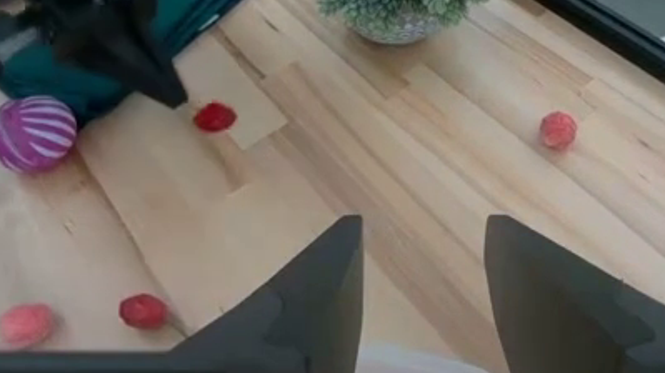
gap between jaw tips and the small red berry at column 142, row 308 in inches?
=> I estimate 10.2 inches.
